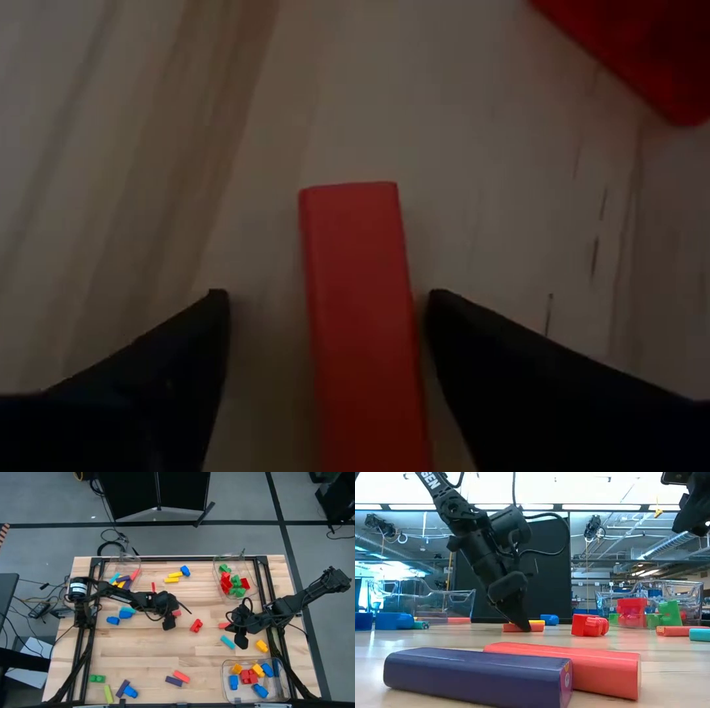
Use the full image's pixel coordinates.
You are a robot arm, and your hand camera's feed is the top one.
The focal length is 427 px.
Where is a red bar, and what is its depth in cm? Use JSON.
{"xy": [359, 314], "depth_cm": 8.6}
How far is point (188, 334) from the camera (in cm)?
7.9
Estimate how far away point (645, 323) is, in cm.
10.6
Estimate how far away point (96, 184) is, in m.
0.112
